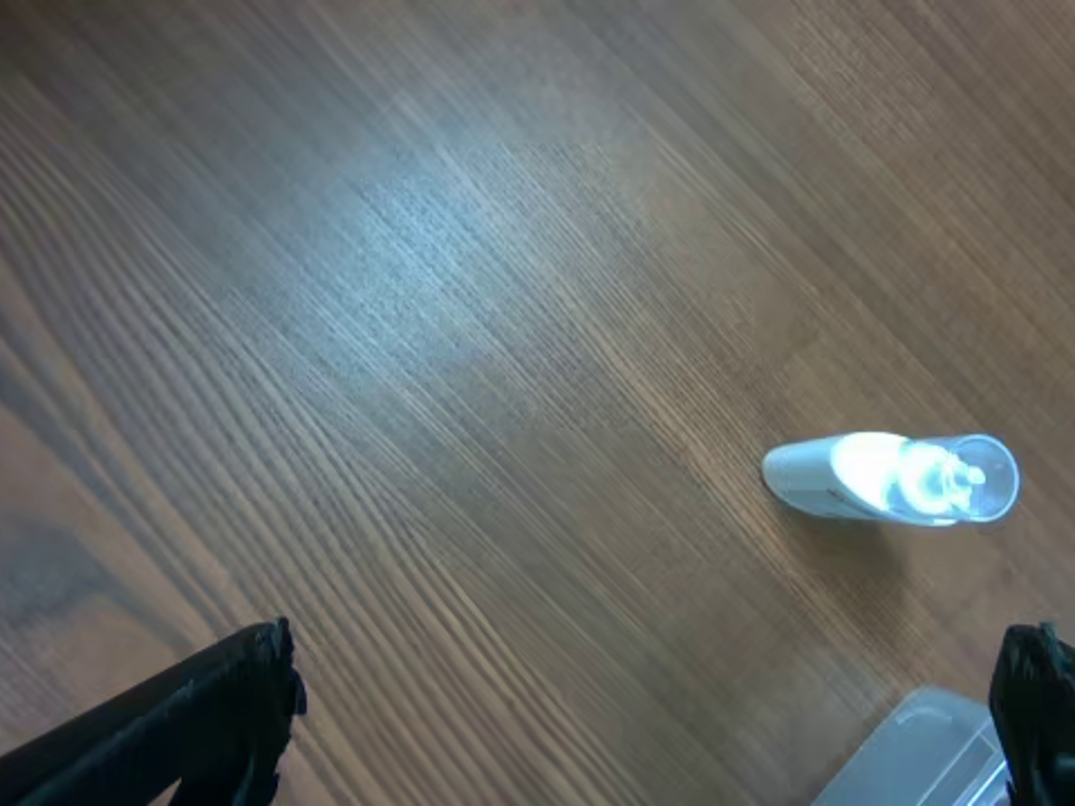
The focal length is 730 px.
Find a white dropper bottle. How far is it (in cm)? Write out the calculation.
Position in the image: (867, 473)
Endpoints: (891, 517), (893, 434)
Size in the image = √((893 - 891)² + (517 - 434)²) = 83 px
True size ≈ 3.2 cm
Distance = focal length · true size / size in the image = 730 · 3.2 / 83 = 28.1 cm
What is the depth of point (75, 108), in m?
0.335
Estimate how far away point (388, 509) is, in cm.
33.9
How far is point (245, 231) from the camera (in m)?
0.341
